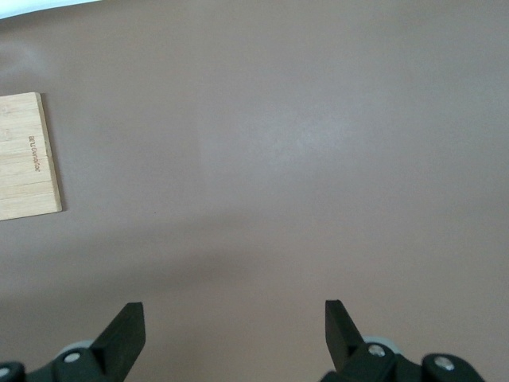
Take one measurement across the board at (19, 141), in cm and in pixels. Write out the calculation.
Actual size ≈ 23.4 cm
Edge pixels: (13, 95), (31, 215)
Size in pixels = √((31 − 13)² + (215 − 95)²) = 121 px
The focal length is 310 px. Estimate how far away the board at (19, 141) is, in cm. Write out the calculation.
Depth = focal length × actual size / size in pixels = 310 × 23.4 / 121 = 60.0 cm
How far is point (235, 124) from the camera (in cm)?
61.1
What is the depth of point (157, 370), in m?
0.643
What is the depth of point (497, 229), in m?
0.628
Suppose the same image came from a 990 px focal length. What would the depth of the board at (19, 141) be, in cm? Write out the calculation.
Depth = focal length × actual size / size in pixels = 990 × 23.4 / 121 = 191.5 cm
